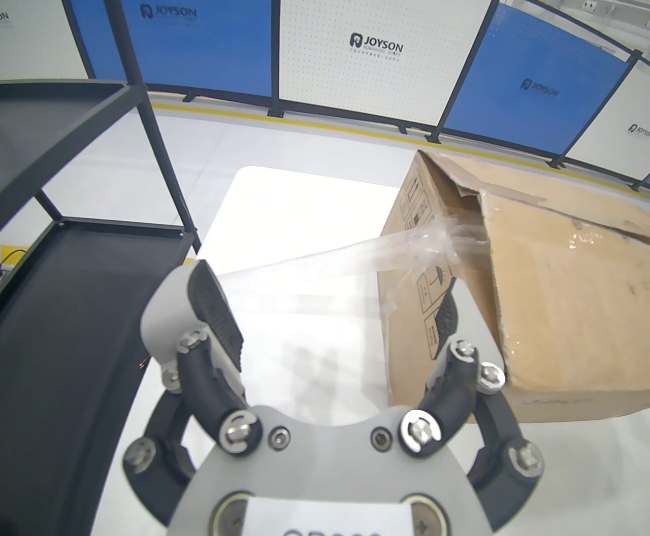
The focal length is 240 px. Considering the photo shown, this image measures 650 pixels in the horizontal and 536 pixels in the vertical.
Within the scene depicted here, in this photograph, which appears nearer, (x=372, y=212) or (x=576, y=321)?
(x=576, y=321)

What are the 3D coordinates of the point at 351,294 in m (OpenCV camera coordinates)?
(0.026, 0.036, 0.328)

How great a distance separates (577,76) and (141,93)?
10.317 feet

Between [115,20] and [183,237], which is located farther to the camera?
[183,237]

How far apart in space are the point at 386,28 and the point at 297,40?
25.74 inches

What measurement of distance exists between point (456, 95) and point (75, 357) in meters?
2.759

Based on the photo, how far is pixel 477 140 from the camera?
7.644 feet

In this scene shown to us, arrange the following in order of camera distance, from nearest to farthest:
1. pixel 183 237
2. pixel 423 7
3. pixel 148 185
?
pixel 183 237 < pixel 148 185 < pixel 423 7

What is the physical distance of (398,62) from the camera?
1.817 metres

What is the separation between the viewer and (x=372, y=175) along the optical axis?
175.1cm

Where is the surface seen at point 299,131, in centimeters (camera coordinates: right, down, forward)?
(-26.7, -113.1, 197.9)

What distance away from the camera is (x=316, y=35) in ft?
5.492

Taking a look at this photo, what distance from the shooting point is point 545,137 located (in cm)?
227.3

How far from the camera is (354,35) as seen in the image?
5.513 feet

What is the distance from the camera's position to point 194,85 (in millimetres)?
1882

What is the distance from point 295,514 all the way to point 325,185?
0.471 metres

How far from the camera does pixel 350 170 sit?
5.727 ft

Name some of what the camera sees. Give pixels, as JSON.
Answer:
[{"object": "clear tape strip", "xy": [328, 264]}]
